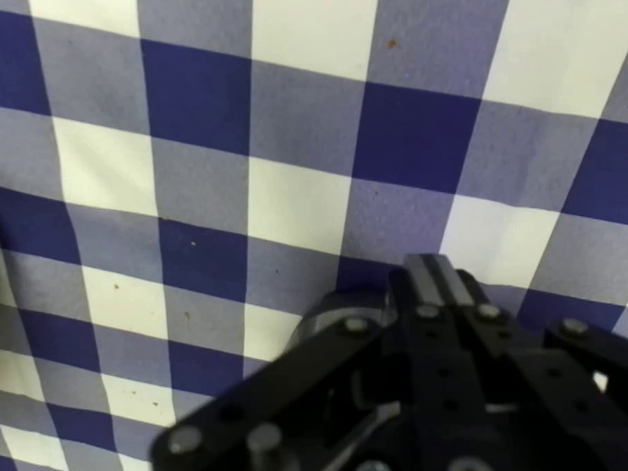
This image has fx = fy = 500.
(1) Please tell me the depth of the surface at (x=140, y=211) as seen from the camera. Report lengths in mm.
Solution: Maybe 240 mm.
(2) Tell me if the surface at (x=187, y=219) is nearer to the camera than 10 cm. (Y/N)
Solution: N
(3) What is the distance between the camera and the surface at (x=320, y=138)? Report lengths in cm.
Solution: Looks like 20.5 cm.
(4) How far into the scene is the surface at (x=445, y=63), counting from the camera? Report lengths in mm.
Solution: Around 181 mm.
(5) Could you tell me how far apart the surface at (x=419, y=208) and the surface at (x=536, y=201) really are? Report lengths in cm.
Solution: It's about 4.7 cm.
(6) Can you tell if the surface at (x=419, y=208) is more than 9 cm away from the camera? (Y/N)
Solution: Y
